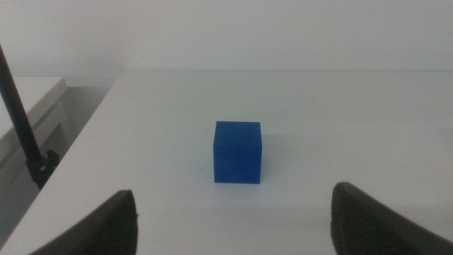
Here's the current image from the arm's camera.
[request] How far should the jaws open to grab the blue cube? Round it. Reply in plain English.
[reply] roughly 0.05 meters
